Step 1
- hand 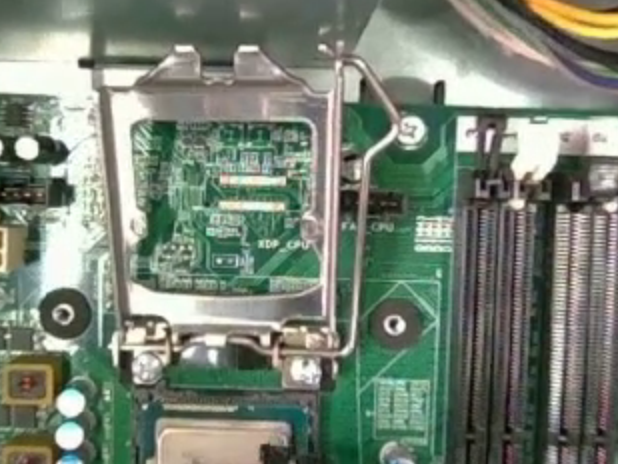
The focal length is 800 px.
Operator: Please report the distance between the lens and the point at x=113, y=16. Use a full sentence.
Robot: The point at x=113, y=16 lies at roughly 13 centimetres from the camera.
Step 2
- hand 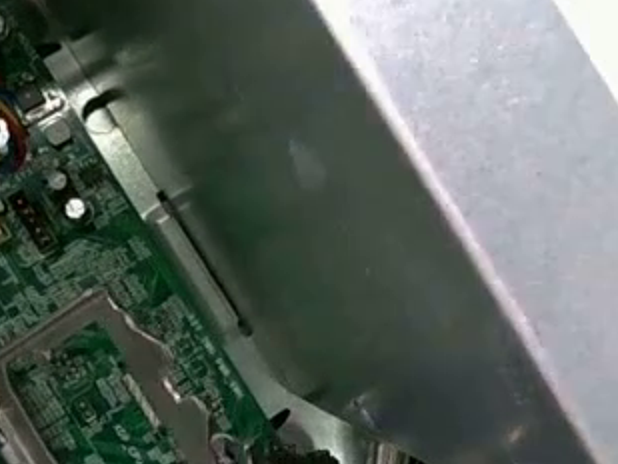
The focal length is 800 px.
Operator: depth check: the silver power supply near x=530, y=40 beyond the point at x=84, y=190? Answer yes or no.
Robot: no
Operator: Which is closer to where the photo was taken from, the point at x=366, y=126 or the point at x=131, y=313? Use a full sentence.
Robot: For the point at x=366, y=126 versus the point at x=131, y=313, closer to the camera is the point at x=366, y=126.
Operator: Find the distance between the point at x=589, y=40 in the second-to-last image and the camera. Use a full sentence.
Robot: The picture puts the point at x=589, y=40 in the second-to-last image at a depth of 18 centimetres.
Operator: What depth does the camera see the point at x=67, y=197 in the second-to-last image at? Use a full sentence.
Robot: The distance between the camera and the point at x=67, y=197 in the second-to-last image comes out to 18 centimetres.
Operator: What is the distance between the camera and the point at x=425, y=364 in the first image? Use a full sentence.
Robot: The distance between the camera and the point at x=425, y=364 in the first image comes out to 18 centimetres.
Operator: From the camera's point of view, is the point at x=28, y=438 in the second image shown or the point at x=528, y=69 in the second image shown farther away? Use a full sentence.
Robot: Of the point at x=528, y=69 in the second image shown and the point at x=28, y=438 in the second image shown, the more remote from the camera is the point at x=28, y=438 in the second image shown.
